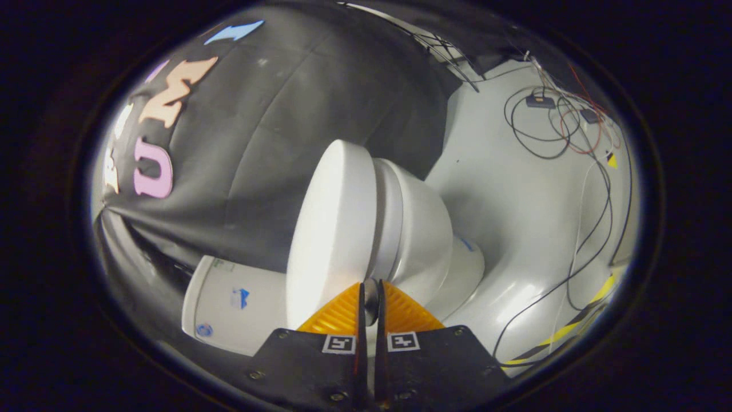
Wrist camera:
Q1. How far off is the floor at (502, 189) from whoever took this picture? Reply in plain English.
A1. The camera is 46.2cm from the floor at (502, 189).

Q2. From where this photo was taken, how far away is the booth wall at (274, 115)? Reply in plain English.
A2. About 48.9cm.

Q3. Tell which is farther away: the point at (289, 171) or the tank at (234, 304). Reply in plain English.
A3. The point at (289, 171) is deeper.

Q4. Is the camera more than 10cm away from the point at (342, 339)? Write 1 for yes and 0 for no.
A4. 0

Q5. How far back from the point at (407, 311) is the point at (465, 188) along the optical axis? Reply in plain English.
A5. 50.1cm, approximately.

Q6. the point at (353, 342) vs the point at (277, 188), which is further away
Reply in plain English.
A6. The point at (277, 188) is the more distant one.

